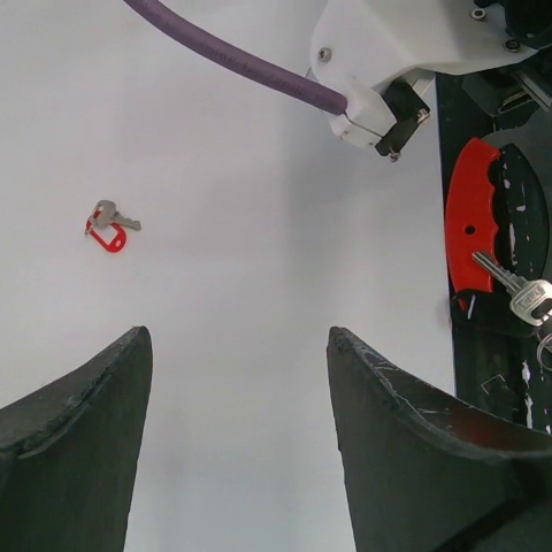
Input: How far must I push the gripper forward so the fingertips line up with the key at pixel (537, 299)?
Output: 8.2 cm
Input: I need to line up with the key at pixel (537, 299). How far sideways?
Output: right by 16.4 cm
